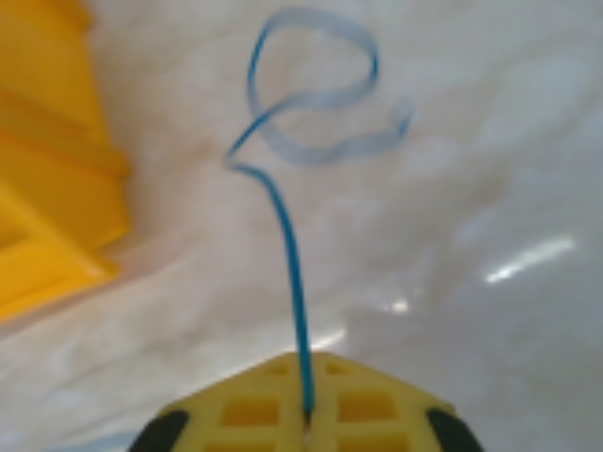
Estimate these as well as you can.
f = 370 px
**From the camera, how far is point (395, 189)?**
about 13.8 centimetres

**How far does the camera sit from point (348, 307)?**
about 13.9 centimetres

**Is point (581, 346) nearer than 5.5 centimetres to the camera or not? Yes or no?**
no

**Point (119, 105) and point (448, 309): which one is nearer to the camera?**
point (448, 309)

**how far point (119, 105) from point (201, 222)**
about 8.0 centimetres

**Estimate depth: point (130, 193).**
about 17.8 centimetres

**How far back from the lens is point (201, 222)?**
about 16.3 centimetres

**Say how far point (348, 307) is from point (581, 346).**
about 7.4 centimetres

